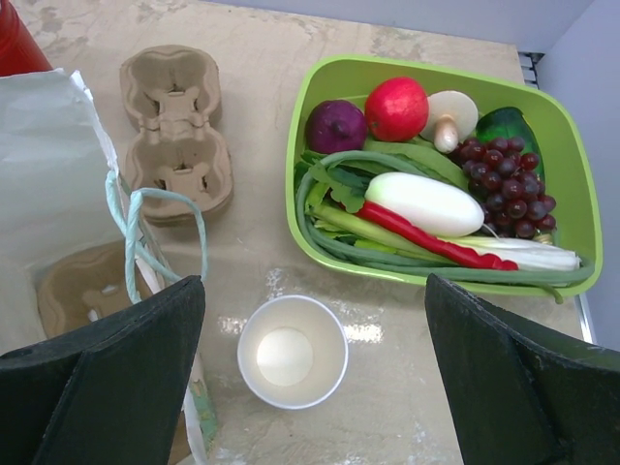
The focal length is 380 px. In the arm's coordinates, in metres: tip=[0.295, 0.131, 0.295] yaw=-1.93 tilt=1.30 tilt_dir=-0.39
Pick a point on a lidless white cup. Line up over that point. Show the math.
Lidless white cup: at (292, 349)
Going straight down, the gripper lands at: (286, 361)
Offset right in the picture ≈ 0.006 m
Offset up in the picture ≈ 0.013 m
Picture right, in the arm's axes = (cos(yaw), sin(yaw)) = (cos(-1.93), sin(-1.93)) = (-0.352, -0.936)
Picture up, in the arm's axes = (-sin(yaw), cos(yaw)) = (0.936, -0.352)
Move = offset right * picture right + offset up * picture up = 0.006 * (-0.352, -0.936) + 0.013 * (0.936, -0.352) = (0.010, -0.010) m
Goal = tip + move = (0.295, 0.131) + (0.010, -0.010) = (0.305, 0.121) m
Distance to move = sqrt(0.010^2 + (-0.010)^2) = 0.014 m
Lined up to begin with (within 0.02 m)? 0.014 < 0.02, so yes
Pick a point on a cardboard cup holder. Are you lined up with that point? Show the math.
Cardboard cup holder: at (170, 91)
Going straight down, the gripper lands at: (286, 361)
Offset right in the picture ≈ -0.154 m
Offset up in the picture ≈ 0.310 m
Picture right, in the arm's axes = (cos(yaw), sin(yaw)) = (cos(-1.93), sin(-1.93)) = (-0.352, -0.936)
Picture up, in the arm's axes = (-sin(yaw), cos(yaw)) = (0.936, -0.352)
Move = offset right * picture right + offset up * picture up = -0.154 * (-0.352, -0.936) + 0.310 * (0.936, -0.352) = (0.344, 0.035) m
Goal = tip + move = (0.295, 0.131) + (0.344, 0.035) = (0.639, 0.166) m
Distance to move = sqrt(0.344^2 + 0.035^2) = 0.346 m
Lined up (within 0.02 m)? 0.346 >= 0.02, so no
